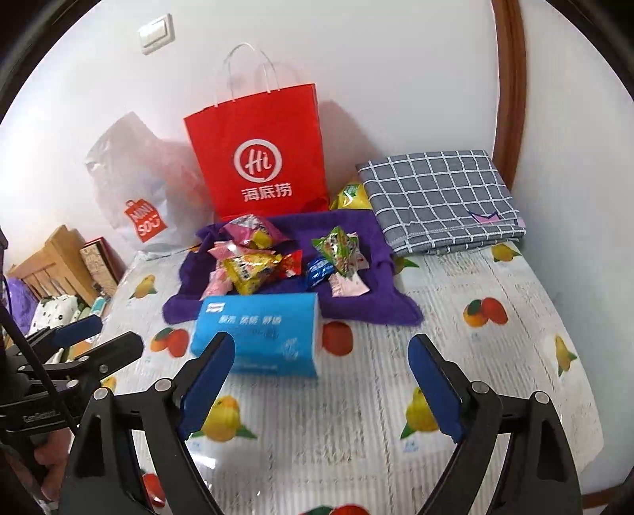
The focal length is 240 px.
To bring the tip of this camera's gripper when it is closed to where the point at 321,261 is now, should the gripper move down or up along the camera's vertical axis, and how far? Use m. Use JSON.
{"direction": "up", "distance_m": 0.049}

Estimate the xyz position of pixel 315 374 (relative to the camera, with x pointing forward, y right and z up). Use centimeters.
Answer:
(26.6, -0.8, -12.2)

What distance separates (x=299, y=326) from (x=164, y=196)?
0.356 metres

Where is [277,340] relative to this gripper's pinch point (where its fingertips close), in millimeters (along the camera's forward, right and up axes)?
(120, -48, -39)

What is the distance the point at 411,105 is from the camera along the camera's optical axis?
0.422 meters

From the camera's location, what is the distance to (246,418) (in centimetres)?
24.0

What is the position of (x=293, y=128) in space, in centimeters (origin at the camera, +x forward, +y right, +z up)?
(34.6, -4.6, 22.7)

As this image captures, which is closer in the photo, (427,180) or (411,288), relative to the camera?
(411,288)

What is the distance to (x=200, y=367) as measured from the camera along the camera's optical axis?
8.2 cm

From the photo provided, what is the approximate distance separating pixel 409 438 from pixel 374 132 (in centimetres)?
55.3

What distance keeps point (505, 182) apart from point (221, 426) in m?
0.790

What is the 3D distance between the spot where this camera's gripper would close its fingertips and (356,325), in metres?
0.198

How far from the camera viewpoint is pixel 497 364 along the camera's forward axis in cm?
24.2

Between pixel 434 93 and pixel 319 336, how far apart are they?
547mm

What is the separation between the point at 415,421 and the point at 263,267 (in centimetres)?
28.0

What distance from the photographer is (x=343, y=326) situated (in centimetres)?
32.0

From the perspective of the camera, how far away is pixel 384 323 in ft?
1.023

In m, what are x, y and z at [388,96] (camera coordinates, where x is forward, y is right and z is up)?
(0.410, 0.140, 0.369)

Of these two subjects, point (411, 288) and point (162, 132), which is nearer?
point (411, 288)

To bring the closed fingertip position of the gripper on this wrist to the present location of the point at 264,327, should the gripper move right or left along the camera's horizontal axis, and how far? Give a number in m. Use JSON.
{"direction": "left", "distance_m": 0.065}

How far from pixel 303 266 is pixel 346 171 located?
278 millimetres

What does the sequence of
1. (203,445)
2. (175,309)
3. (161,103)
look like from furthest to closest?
(161,103), (175,309), (203,445)

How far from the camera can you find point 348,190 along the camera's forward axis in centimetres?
47.1

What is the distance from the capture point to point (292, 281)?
15.00 inches

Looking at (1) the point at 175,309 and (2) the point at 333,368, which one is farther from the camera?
(1) the point at 175,309

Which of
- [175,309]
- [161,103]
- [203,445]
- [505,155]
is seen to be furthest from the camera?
[505,155]

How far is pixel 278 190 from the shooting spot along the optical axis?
16.76 inches
